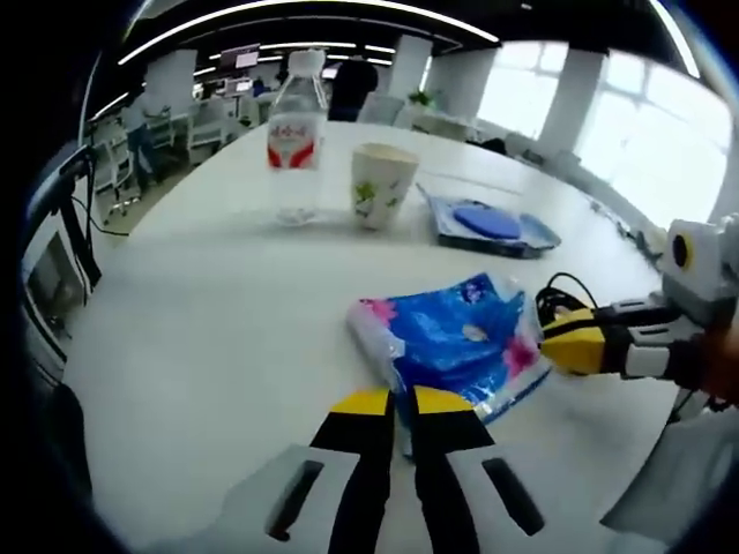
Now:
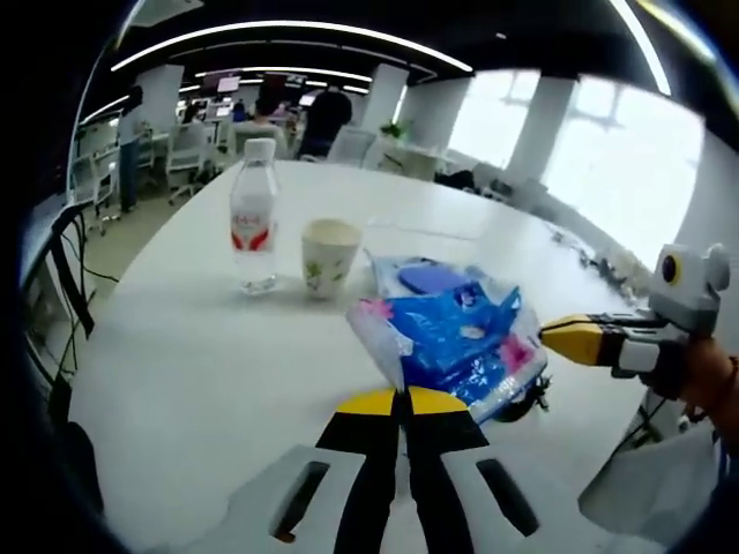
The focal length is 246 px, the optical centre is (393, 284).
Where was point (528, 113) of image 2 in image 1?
[558, 85]
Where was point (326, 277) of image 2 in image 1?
[379, 201]
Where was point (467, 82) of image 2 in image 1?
[493, 53]
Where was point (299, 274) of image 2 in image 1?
[345, 203]
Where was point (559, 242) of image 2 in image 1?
[596, 211]
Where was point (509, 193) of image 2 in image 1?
[541, 163]
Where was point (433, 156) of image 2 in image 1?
[463, 124]
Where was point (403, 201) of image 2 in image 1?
[443, 155]
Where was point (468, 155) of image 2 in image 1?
[498, 125]
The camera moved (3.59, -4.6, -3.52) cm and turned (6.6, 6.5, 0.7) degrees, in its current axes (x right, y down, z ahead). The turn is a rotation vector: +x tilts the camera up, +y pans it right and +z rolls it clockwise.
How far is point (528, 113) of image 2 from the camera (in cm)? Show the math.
Match in image 1: (558, 85)
Lens distortion: too large to triangulate
Estimated depth ≈ 237.3 cm
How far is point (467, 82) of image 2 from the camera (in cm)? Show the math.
Match in image 1: (493, 53)
Lens distortion: too large to triangulate
Estimated depth ≈ 337.6 cm
